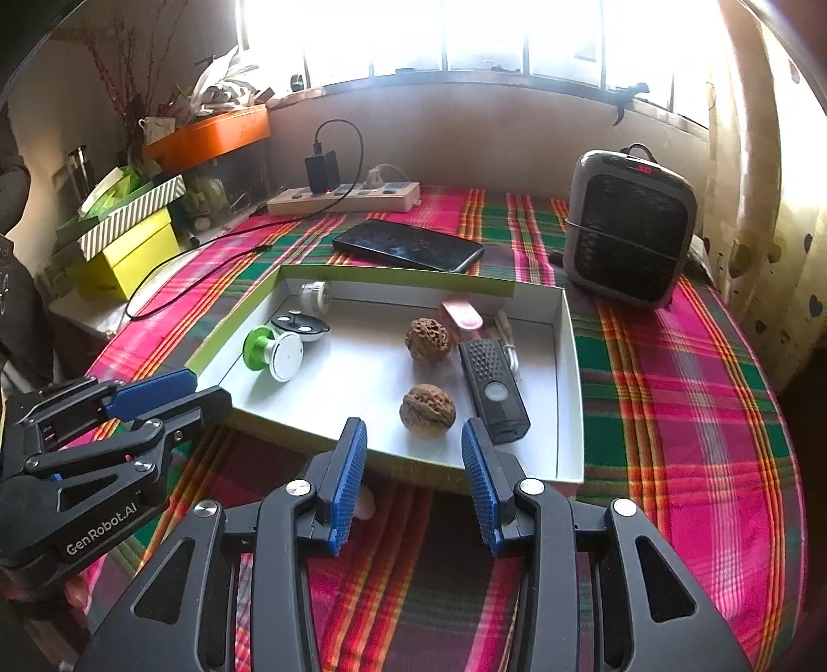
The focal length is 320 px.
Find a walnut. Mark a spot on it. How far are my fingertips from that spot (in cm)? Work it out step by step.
Where the fingertips would meet: pixel (413, 435), depth ≈ 12.9 cm
Walnut: pixel (426, 411), depth ≈ 16.4 cm
Ahead = object depth − fingertip depth = 16.4 − 12.9 = 3.5 cm
Right of the fingertips ≈ 0.7 cm
Down from the fingertips ≈ -0.3 cm
Distance = √(ahead² + right² + down²) = √(3.5² + 0.7² + (-0.3)²) = 3.6 cm
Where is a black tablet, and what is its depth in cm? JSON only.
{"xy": [394, 243], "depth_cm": 33.3}
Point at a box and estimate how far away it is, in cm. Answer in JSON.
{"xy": [360, 369], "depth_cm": 21.9}
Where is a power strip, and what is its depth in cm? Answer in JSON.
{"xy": [394, 197], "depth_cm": 41.8}
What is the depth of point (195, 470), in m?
0.17
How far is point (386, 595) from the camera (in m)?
0.12
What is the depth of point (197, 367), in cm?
19.0
